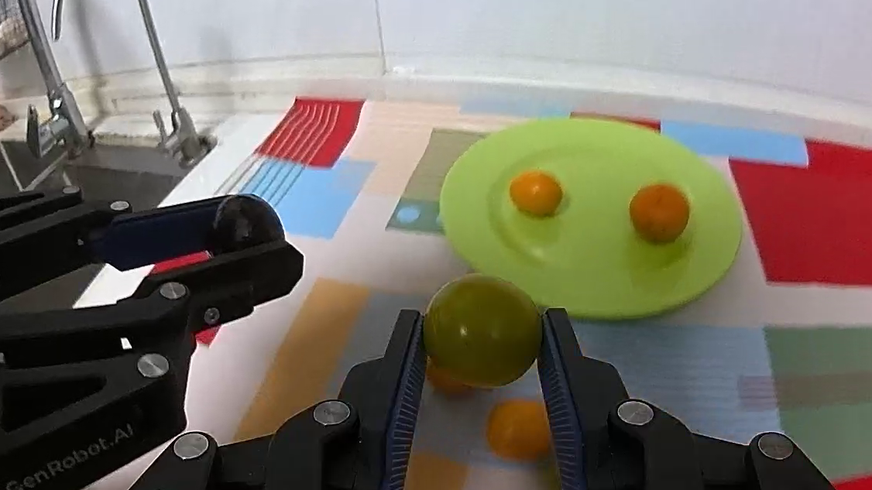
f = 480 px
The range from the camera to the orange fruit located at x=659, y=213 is 29.9 centimetres.
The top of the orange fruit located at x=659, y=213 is 3.9 centimetres above the countertop.
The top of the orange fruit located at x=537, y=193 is 3.2 centimetres above the countertop.
